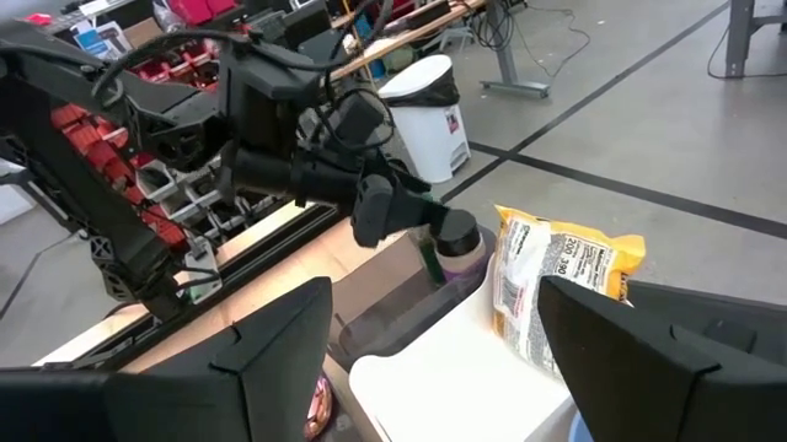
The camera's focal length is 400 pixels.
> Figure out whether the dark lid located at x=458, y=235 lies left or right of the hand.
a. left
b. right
b
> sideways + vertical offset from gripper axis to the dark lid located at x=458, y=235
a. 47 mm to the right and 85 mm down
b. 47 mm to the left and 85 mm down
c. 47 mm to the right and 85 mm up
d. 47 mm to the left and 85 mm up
a
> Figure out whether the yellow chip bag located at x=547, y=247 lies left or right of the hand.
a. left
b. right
b
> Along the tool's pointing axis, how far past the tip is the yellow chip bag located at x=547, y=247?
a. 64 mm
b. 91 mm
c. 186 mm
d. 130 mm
c
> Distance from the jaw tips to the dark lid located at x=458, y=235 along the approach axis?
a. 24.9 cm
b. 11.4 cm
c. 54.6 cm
a
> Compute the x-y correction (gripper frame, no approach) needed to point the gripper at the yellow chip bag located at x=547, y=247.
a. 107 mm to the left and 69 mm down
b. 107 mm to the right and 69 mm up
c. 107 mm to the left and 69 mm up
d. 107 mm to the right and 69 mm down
d
